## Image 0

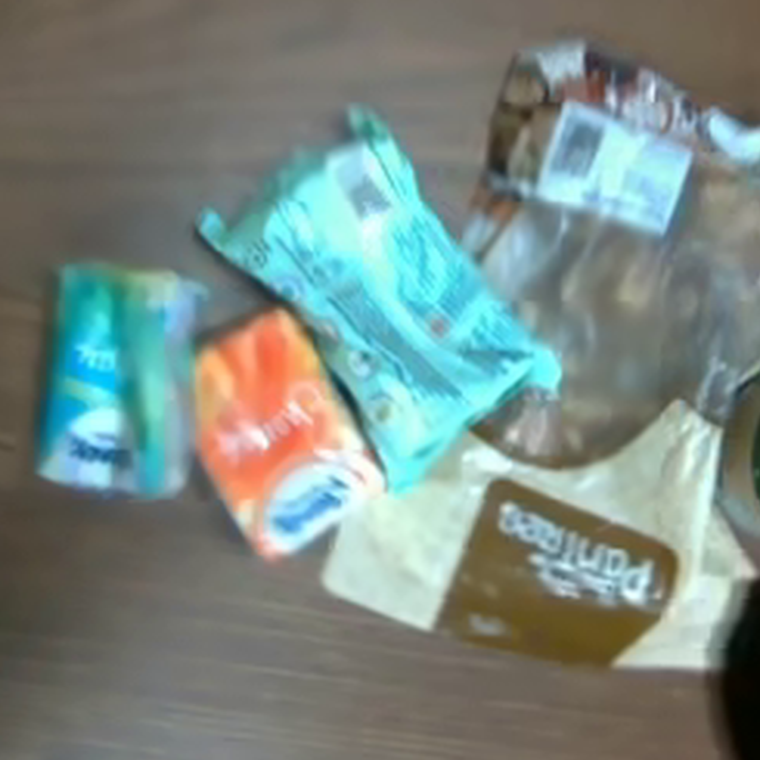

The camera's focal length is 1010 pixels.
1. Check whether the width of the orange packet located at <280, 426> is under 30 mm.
no
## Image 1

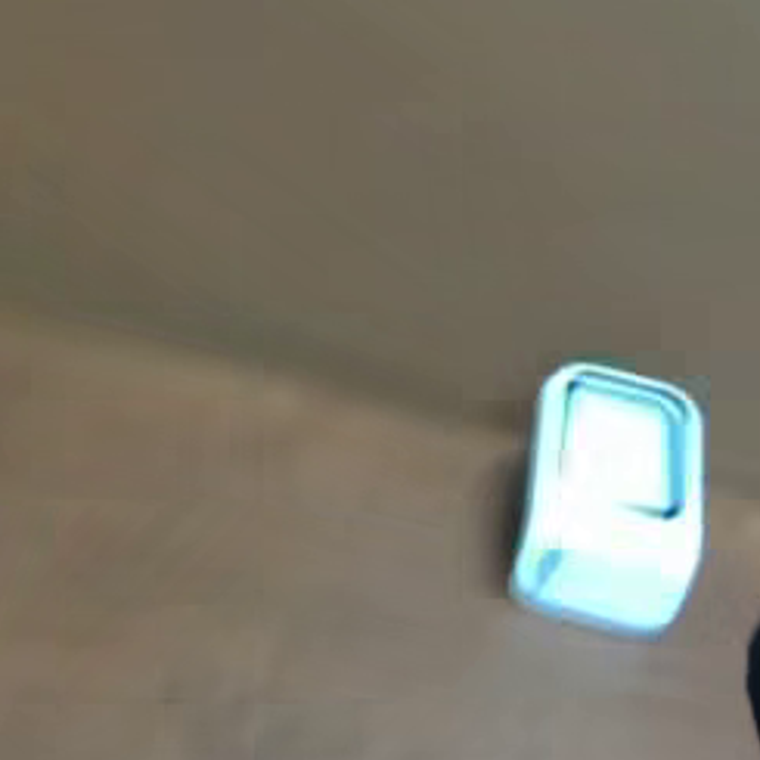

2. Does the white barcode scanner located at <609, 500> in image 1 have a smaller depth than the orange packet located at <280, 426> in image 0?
no
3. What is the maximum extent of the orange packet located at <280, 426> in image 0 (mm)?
77 mm
